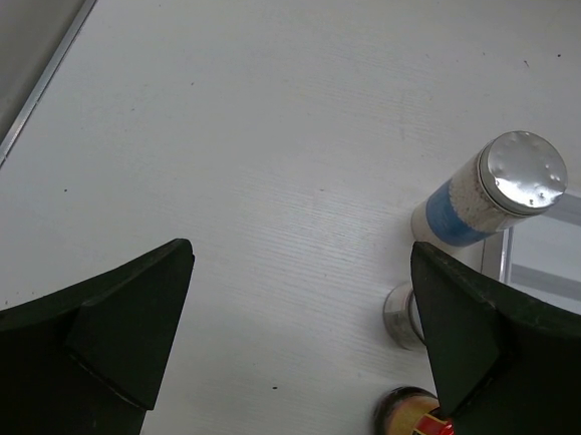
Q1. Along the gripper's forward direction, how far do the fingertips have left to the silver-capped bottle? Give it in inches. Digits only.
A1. 3.6

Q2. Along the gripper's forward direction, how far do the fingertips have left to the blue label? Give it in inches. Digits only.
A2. 4.5

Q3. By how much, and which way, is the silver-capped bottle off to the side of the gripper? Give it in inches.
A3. right: 5.3

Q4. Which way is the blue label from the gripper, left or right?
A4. right

